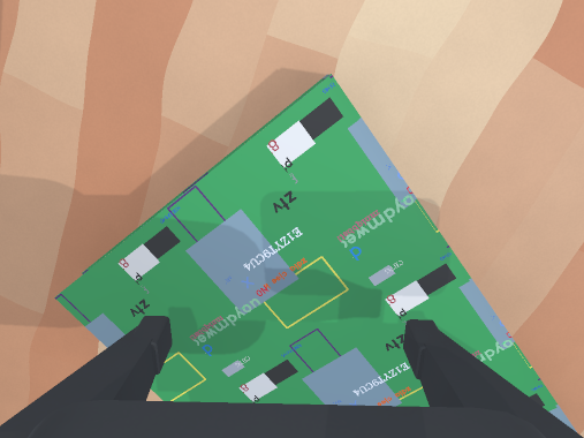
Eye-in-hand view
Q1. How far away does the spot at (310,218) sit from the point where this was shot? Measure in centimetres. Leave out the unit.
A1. 13.4

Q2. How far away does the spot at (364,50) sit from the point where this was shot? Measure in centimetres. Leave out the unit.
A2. 13.8

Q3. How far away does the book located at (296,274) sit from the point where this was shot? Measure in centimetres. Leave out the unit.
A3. 14.0

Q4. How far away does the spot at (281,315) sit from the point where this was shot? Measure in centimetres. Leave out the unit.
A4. 14.5

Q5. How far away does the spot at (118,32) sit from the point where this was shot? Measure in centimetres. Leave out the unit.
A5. 13.6

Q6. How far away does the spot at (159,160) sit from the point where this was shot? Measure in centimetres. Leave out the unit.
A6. 15.0

